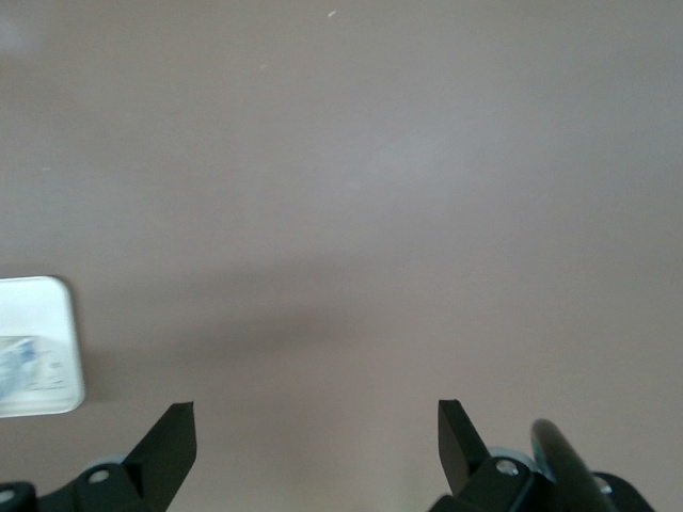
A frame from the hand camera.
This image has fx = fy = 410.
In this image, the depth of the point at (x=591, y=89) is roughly 588 mm.
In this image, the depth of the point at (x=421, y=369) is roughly 644 mm.
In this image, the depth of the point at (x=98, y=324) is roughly 640 mm.
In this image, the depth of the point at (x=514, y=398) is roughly 649 mm.
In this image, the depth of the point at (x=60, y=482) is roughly 675 mm.
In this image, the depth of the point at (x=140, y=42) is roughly 586 mm.
